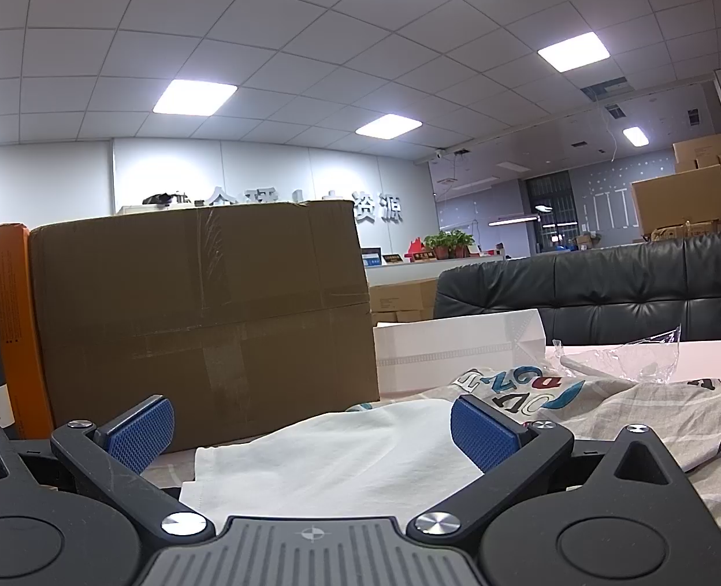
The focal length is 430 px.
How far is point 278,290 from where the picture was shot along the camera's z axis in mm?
515

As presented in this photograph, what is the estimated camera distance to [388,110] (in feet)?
13.879

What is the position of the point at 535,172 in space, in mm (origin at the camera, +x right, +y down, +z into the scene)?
(2637, -1772, 5910)

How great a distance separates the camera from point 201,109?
3.444m

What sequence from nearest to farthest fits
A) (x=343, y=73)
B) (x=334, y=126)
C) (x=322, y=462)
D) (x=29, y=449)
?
1. (x=29, y=449)
2. (x=322, y=462)
3. (x=343, y=73)
4. (x=334, y=126)

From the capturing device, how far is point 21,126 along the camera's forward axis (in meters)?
2.636

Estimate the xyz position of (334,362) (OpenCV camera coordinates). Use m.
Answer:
(-0.033, 0.088, 0.546)

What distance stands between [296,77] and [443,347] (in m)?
3.269

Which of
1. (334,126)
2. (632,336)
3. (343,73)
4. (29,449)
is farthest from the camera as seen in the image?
(334,126)

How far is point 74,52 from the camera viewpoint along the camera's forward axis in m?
2.037

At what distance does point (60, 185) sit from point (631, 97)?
19.657 feet

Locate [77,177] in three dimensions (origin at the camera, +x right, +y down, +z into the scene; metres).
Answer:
(-2.576, -1.088, 3.269)

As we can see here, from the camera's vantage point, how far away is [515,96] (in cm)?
402.2

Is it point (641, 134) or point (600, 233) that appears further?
point (600, 233)

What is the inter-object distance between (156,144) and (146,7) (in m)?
2.121

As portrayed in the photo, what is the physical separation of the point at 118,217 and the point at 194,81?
3.135 metres

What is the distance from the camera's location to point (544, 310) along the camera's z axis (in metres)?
1.636

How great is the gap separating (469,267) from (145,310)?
5.570 feet

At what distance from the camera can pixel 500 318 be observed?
2.107 feet

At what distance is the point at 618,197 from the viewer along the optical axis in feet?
18.105

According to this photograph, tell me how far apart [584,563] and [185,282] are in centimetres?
47.7

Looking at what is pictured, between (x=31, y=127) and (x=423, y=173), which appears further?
(x=423, y=173)

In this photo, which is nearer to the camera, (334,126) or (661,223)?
(661,223)
